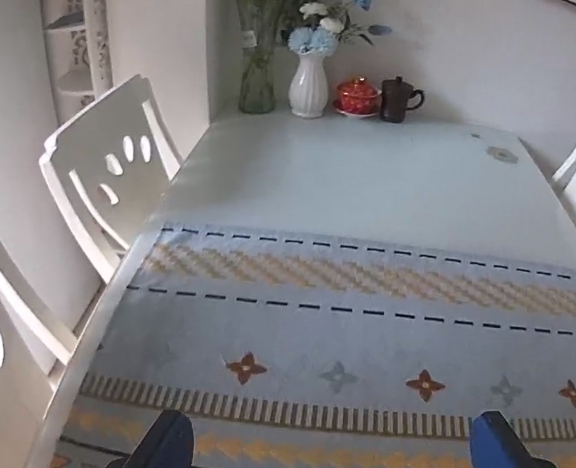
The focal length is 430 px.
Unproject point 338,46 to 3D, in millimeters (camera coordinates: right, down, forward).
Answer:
(114, -468, 998)

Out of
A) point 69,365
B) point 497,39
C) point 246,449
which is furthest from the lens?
point 497,39

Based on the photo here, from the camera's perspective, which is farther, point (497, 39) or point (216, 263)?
point (497, 39)

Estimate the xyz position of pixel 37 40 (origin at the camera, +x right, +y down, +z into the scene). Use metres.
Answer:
(-0.710, -0.573, 0.988)

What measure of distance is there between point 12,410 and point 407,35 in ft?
3.548

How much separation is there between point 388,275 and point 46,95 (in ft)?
3.635

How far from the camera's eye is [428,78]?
3.339 ft

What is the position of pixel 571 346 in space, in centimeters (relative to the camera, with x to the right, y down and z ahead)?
(38.2, 14.0, 47.8)

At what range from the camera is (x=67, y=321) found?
1.355 metres

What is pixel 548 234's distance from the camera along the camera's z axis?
68.7 cm

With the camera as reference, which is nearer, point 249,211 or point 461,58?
point 249,211

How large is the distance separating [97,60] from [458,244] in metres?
0.854

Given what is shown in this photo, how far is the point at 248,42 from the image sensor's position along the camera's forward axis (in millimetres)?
937

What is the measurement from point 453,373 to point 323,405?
158mm

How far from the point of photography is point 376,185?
772 millimetres

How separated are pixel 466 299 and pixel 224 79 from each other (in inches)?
29.87

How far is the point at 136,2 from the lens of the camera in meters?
0.815

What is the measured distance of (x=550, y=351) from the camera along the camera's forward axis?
1.555ft

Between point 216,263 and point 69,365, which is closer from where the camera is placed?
point 69,365

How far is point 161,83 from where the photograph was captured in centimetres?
93.2

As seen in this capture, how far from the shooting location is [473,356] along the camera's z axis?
0.468 m

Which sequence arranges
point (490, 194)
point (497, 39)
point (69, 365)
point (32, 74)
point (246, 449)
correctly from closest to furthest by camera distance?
1. point (246, 449)
2. point (69, 365)
3. point (490, 194)
4. point (497, 39)
5. point (32, 74)

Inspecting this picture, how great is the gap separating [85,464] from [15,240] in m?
0.933
